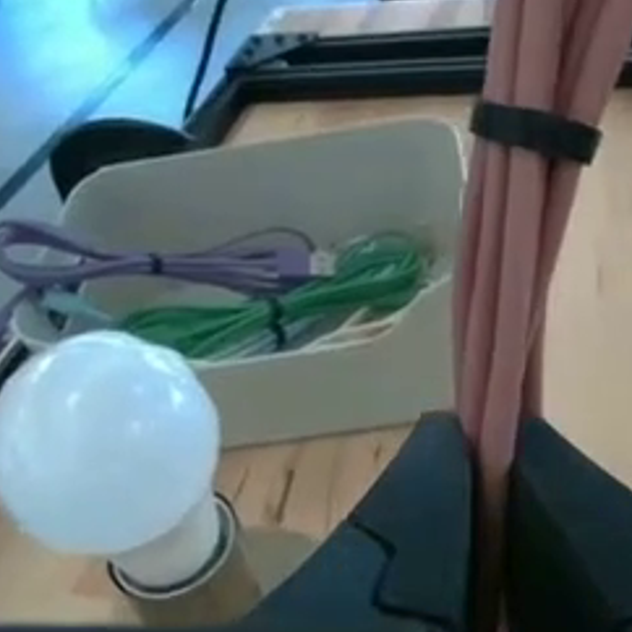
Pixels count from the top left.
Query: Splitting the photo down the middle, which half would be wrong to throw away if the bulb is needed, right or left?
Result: left
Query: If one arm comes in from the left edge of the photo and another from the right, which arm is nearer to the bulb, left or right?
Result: left
